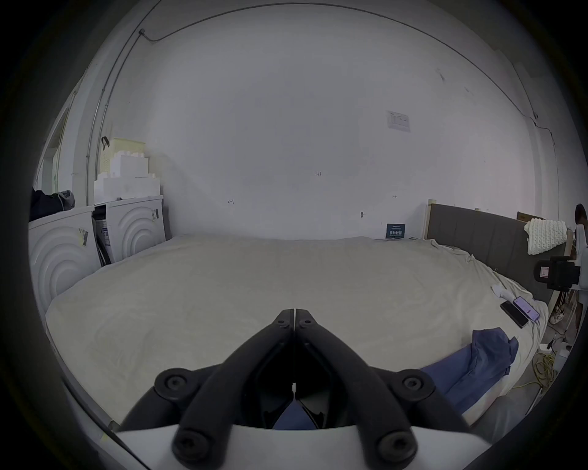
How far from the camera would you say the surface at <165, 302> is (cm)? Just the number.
41.5

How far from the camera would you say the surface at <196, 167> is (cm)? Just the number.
117.6

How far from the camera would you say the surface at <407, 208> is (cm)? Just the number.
120.0

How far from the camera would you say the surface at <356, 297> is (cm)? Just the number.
50.4

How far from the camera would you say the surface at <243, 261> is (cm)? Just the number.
76.9

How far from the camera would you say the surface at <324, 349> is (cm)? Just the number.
6.6

